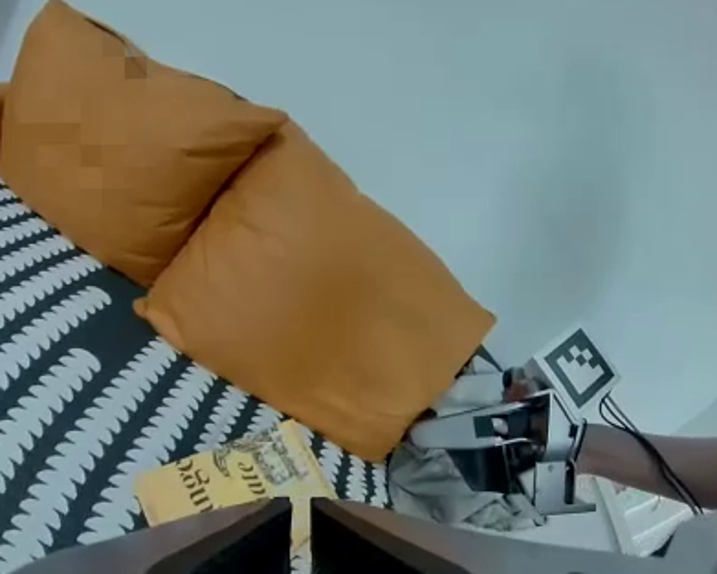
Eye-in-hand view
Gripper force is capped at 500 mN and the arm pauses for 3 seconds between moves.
Distance from camera to the spot at (x=228, y=474): does it exceed 20 in?
=> no
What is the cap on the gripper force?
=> The gripper force is capped at 500 mN.
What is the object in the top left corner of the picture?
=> It is an orange pillow.
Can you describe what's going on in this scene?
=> Two orange pillows rest against a pale wall on a bed or couch with a dark cover patterned in white leaf-like shapes. A yellow printed item lies near the bottom, and on the right an arm reaches in with a hand-held gripper device beside some crumpled grey fabric. The tips of another gripper show along the bottom edge.
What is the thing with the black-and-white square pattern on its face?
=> It is a white block carrying a square fiducial marker, the kind used for tracking.
